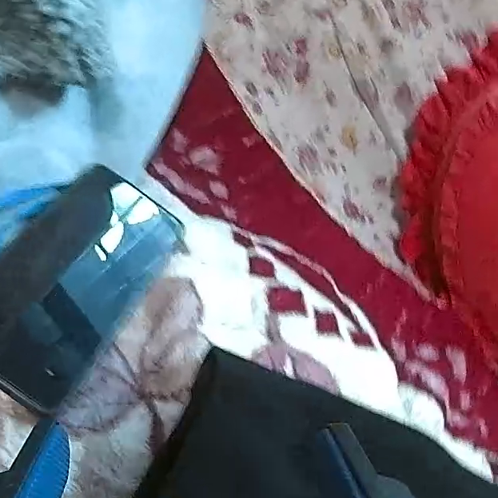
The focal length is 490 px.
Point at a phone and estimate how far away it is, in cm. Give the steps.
Location: (57, 295)
Edge pixels: (10, 243), (117, 328)
Apparent size = sqrt((117 - 10)**2 + (328 - 243)**2) = 137 px
Physical size ~ 7.5 cm
Depth = focal length * physical size / apparent size = 490 * 7.5 / 137 = 26.8 cm
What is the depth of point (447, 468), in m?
0.247
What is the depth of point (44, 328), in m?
0.239
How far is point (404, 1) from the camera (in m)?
0.478
